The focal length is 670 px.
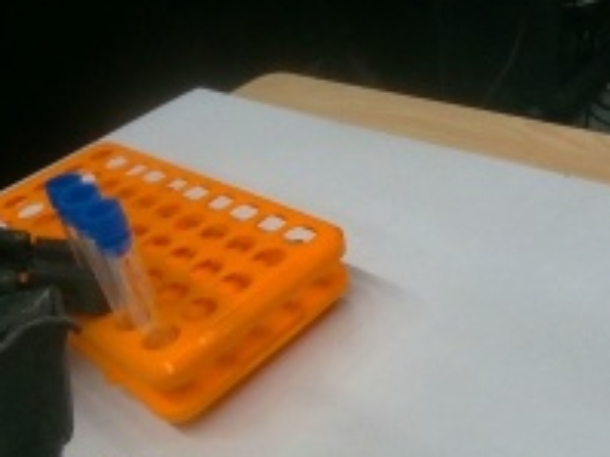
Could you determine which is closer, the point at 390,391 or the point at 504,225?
the point at 390,391

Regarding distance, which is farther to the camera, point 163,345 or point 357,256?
point 357,256

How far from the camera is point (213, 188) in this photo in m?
0.401

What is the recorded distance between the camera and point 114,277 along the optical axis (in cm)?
27.5

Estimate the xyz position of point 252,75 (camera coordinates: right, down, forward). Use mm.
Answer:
(-127, -372, 1664)

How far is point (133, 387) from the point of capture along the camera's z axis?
31.2 centimetres

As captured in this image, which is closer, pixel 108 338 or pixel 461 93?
pixel 108 338

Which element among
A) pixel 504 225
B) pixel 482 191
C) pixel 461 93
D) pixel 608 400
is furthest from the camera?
pixel 461 93

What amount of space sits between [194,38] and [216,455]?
1.313 m

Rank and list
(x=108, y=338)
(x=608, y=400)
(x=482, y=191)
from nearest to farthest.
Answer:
(x=608, y=400), (x=108, y=338), (x=482, y=191)

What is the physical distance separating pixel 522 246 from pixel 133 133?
387mm

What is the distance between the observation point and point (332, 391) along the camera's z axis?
0.314 metres

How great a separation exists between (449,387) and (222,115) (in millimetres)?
391

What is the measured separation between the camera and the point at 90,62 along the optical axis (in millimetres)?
1263

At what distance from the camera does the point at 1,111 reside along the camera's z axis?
3.681 ft

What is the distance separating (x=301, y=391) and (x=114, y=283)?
10.3 centimetres

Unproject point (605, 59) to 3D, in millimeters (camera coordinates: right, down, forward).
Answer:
(817, -457, 1819)

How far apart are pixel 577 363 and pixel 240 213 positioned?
19.3 centimetres

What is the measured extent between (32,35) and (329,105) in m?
0.729

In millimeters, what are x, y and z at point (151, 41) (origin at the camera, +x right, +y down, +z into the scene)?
(-310, -377, 1388)

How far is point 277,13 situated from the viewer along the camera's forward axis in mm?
1692

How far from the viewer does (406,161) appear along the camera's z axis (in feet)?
1.586

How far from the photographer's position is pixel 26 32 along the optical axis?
1137 mm
